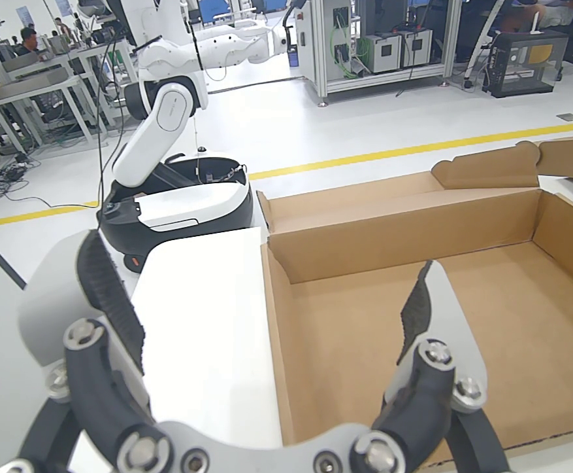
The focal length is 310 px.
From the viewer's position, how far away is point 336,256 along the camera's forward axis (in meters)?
0.366

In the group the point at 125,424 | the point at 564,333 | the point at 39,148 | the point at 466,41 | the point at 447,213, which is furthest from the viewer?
the point at 39,148

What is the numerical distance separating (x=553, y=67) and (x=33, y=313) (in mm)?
3745

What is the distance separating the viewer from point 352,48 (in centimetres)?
296.3

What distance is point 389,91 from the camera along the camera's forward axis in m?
2.970

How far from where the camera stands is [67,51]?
3.099 m

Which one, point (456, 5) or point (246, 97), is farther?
point (246, 97)

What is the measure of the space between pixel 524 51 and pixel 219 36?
9.061 ft

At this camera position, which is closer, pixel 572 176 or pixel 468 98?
pixel 572 176

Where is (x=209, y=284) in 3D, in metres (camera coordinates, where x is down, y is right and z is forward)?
(0.061, -0.099, 0.393)

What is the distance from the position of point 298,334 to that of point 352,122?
100.01 inches

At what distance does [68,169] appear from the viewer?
2.687 m

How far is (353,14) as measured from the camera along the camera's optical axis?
2820 millimetres

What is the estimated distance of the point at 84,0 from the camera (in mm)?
944

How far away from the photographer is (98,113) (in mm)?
3045

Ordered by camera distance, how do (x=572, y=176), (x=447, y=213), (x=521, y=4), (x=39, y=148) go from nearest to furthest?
(x=447, y=213) < (x=572, y=176) < (x=521, y=4) < (x=39, y=148)

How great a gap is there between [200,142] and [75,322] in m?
2.812

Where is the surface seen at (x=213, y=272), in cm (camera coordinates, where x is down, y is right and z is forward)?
(4.8, -9.6, 40.9)

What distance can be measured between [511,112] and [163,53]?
99.12 inches

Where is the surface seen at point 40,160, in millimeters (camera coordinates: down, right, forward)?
(-789, -2529, 2968)

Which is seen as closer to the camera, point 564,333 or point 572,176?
point 564,333

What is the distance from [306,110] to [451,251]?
276.1 centimetres

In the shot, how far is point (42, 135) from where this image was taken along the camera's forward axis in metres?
3.388
